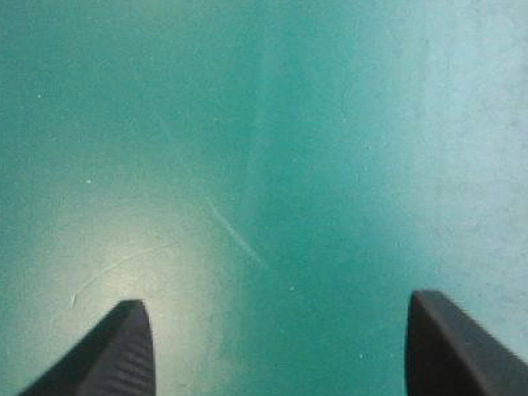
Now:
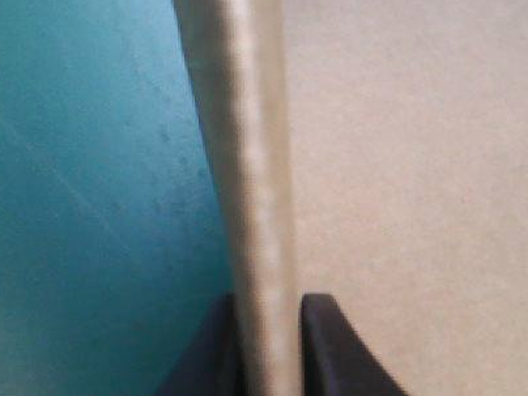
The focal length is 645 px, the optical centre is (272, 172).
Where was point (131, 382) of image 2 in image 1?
out of view
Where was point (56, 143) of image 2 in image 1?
out of view
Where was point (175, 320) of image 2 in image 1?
out of view
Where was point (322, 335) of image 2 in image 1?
on the gripper
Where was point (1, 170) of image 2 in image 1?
out of view
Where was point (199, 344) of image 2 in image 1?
on the gripper
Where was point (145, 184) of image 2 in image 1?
out of view
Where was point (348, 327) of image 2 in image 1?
on the gripper
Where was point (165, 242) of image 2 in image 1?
out of view
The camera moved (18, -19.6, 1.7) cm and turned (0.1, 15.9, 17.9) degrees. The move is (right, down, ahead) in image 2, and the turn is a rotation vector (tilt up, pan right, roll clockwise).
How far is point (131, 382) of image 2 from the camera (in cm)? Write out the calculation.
In image 1: out of view, so can't triangulate
Estimated depth: about 27.6 cm
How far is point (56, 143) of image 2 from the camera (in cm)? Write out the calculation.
In image 1: out of view, so can't triangulate
Estimated depth: about 28.4 cm
